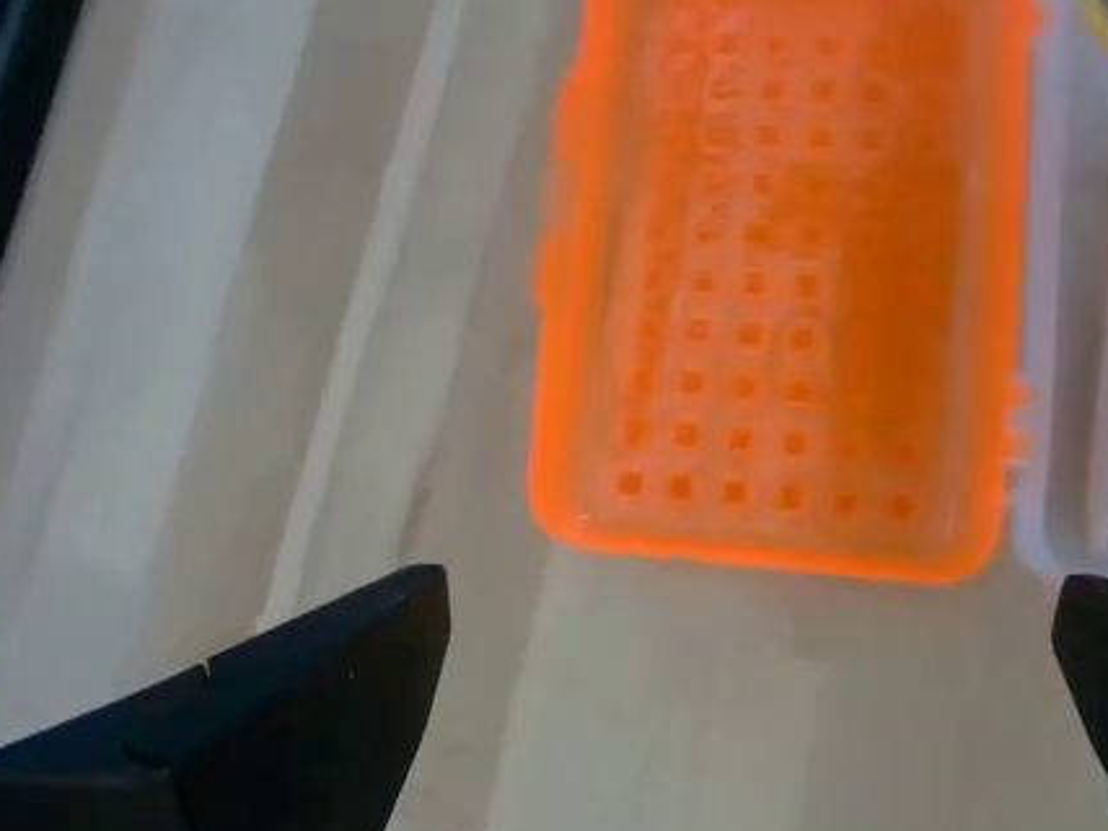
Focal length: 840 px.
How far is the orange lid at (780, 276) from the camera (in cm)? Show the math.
Real span ≈ 14.4 cm
Edges: (542, 263), (1020, 291)
Span in pixels = sqrt((1020 - 542)^2 + (291 - 263)^2) = 479 px
Depth = focal length * real span / span in pixels = 840 * 14.4 / 479 = 25.3 cm
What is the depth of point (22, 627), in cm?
29.9
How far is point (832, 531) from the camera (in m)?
0.259
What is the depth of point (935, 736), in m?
0.251
